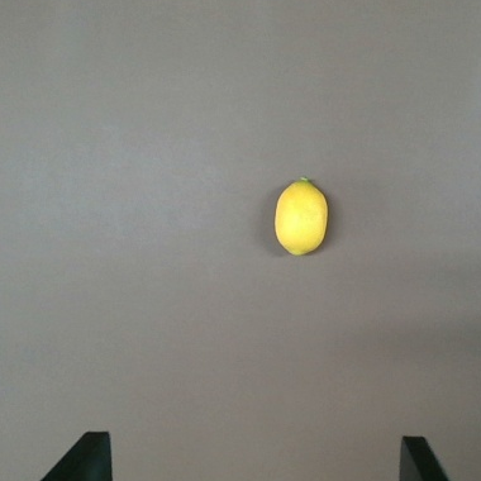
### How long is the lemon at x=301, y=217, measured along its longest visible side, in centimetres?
9.1 centimetres

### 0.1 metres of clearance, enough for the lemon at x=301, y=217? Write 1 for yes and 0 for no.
1

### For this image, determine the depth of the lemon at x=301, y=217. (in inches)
22.4 inches

